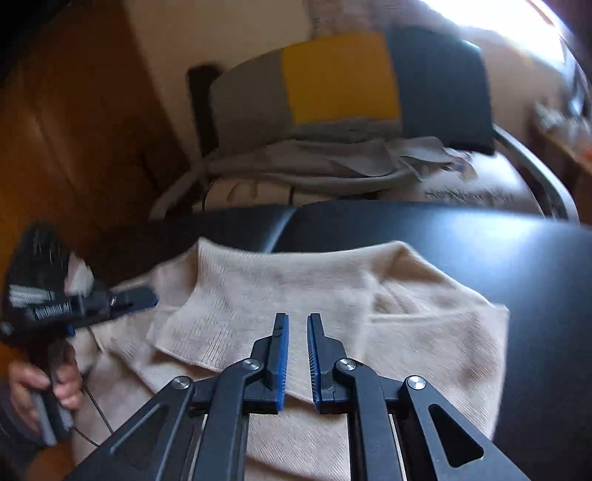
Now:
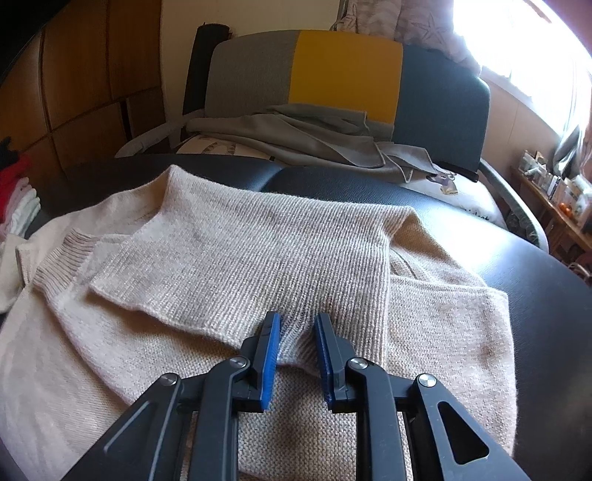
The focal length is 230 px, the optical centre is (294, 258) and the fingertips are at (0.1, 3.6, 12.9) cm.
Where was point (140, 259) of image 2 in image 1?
[190, 325]
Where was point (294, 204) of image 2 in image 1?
[294, 262]
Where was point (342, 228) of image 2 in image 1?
[333, 279]
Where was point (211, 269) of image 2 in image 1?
[238, 330]
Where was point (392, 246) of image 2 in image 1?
[384, 283]
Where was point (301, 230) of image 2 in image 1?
[300, 287]
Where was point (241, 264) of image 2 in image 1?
[258, 323]
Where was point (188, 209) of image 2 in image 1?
[218, 280]
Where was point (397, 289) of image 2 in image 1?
[379, 328]
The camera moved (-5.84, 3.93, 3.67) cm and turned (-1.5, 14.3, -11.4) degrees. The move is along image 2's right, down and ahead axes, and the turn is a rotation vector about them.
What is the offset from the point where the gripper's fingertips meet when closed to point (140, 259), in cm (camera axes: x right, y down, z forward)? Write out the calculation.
Same point in image 1: (190, 325)
Lens distortion: too large to triangulate
Estimated depth ≈ 14.4 cm
Right of the camera ≈ -11.6 cm
Down from the camera ≈ 0.0 cm
Offset = (right, down, depth) − fingertips = (-11.6, 0.0, 14.4) − (0.1, 3.6, 12.9) = (-11.7, -3.6, 1.5) cm
If I closed now, would that point be between the fingertips? no
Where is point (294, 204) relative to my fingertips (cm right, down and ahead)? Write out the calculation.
Same point in image 1: (294, 262)
Lens distortion: small
Corrected for the turn = (294, 262) rotated by (1.5, -14.3, 11.4) degrees = (236, 250)
Shift in x = 236 − 294 = -58 px
Pixels from centre = 236 − 294 = -58 px
Depth = (focal length × move right − pixels from centre × move ahead) ÷ shift = (230 × (-5.84) − (-58) × 3.67) ÷ (-58) = (-1343.2 − (-212.86)) ÷ (-58) = -1130.34 ÷ (-58) = 19.5 cm
Right of the camera ≈ 0.0 cm
Down from the camera ≈ -4.8 cm
Offset = (right, down, depth) − fingertips = (0.0, -4.8, 19.5) − (0.1, 3.6, 12.9) = (-0.1, -8.4, 6.6) cm
If I closed now, would that point be between the fingertips? no
